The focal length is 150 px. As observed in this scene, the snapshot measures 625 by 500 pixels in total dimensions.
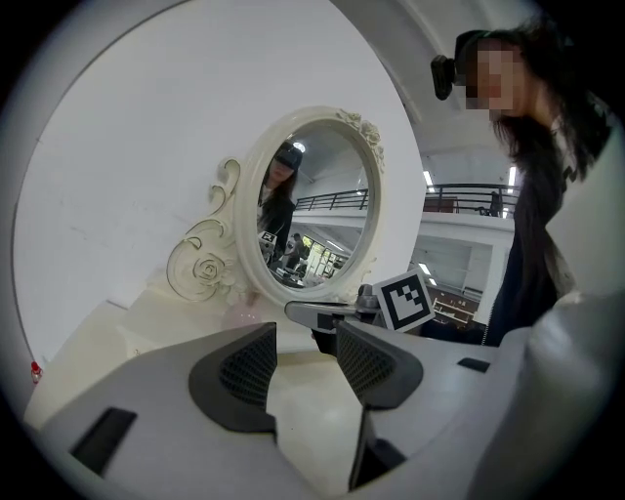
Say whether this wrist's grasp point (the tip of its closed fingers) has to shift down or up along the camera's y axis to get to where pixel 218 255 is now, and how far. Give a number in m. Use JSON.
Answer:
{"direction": "up", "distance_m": 0.039}

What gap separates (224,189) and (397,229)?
78.4 cm

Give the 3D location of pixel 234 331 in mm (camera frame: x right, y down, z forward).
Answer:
(-51, 56, 85)

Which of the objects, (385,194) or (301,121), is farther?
(385,194)

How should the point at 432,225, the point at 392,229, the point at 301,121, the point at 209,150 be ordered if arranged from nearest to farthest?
the point at 209,150
the point at 301,121
the point at 392,229
the point at 432,225

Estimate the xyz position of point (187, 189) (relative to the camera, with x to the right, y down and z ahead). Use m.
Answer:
(-0.247, -0.117, 0.231)

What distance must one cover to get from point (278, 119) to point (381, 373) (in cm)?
45.5

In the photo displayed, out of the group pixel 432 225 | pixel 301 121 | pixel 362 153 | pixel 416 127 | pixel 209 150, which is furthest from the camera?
pixel 416 127

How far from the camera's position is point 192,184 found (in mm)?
235

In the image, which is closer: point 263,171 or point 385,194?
point 263,171

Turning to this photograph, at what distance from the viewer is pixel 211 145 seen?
0.781 feet

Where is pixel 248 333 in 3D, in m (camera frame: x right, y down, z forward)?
(-0.041, 0.057, 0.085)

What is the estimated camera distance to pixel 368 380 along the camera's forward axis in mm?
70

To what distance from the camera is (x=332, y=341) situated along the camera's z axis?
0.205 meters

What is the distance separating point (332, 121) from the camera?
1.191 feet

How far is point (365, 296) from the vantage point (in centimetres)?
18.9

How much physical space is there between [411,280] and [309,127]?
433 mm

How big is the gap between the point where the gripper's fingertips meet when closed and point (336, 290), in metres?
0.390

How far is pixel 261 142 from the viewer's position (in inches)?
10.66

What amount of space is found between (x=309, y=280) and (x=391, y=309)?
34.0 cm

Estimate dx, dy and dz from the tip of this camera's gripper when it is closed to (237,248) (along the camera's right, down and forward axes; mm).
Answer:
(-161, -53, 181)

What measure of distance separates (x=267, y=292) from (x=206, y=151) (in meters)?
0.347

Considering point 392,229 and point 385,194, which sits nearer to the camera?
point 385,194

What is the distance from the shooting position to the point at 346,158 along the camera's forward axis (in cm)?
47.5

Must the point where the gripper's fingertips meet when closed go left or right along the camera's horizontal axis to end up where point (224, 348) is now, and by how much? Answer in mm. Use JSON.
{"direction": "left", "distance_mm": 55}

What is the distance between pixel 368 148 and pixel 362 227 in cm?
31.1

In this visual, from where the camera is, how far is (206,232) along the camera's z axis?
0.842 feet
